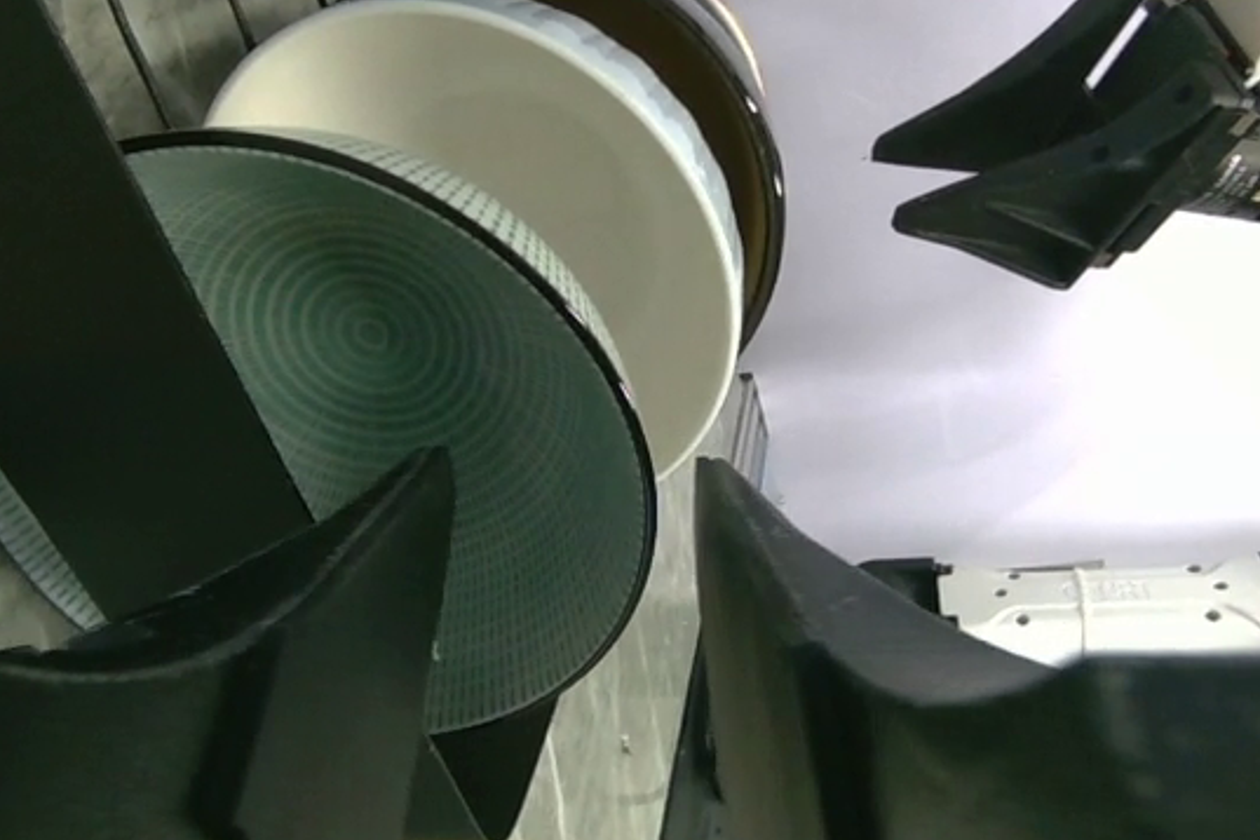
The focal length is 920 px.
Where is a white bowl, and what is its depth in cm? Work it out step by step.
Position in the image: (484, 83)
Endpoints: (323, 12), (738, 335)
Span in the image = √((738 − 323)² + (335 − 12)²) = 526 px
Actual span ≈ 9.8 cm
Depth = focal length × actual span / span in the image = 920 × 9.8 / 526 = 17.1 cm
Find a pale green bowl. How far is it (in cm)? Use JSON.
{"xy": [390, 313], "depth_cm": 15.0}
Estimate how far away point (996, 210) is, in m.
0.369
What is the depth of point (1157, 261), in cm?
73.0
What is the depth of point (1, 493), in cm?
15.7
